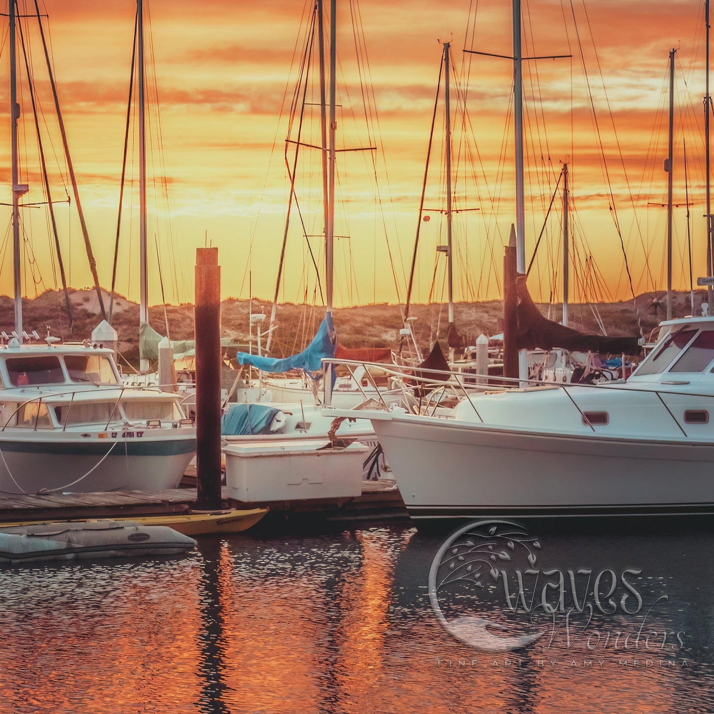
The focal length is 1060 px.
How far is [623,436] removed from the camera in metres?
15.9

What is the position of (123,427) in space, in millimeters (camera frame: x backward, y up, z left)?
(-17828, -1183, 3933)

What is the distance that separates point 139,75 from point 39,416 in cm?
1321

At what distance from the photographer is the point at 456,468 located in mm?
16031

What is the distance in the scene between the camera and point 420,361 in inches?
1199

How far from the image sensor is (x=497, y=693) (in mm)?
9711

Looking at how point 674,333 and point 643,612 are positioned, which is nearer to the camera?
point 643,612

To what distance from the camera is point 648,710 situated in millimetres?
9234

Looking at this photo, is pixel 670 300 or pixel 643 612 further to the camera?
pixel 670 300

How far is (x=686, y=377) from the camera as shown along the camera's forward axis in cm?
1684

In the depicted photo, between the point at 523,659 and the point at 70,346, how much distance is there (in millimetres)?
12142

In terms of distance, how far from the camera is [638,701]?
30.9 feet

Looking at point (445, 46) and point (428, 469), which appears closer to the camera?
point (428, 469)

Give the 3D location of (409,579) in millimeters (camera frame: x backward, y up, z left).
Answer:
(-13688, -2885, -678)

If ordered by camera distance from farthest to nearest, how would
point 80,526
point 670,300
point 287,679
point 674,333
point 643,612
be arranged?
point 670,300, point 674,333, point 80,526, point 643,612, point 287,679

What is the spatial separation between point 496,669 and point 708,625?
2826 millimetres

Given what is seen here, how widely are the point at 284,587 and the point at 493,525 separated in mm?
4086

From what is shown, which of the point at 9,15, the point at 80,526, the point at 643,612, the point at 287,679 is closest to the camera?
the point at 287,679

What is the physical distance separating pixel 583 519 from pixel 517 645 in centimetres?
593

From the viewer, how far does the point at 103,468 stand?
1769cm

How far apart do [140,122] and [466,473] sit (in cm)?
1617

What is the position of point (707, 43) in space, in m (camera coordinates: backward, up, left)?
(-30.78, 9.12, -10.20)

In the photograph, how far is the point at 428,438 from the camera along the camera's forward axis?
1590 centimetres
